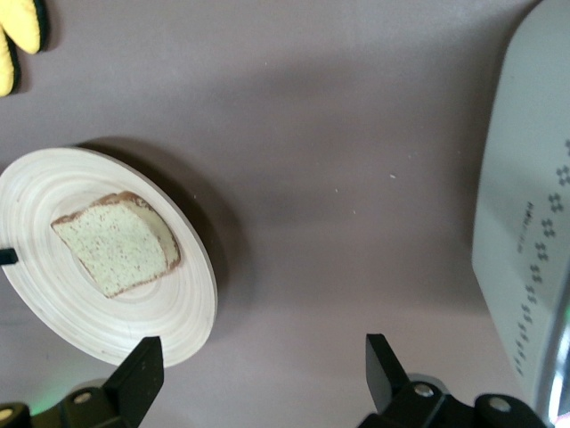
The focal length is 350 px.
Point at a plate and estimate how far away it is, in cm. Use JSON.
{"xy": [50, 183], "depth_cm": 38.4}
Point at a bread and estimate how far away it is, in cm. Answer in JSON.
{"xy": [123, 242], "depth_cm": 38.3}
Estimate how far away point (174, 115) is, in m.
0.343
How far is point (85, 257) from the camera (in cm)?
40.8
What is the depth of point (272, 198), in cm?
35.5
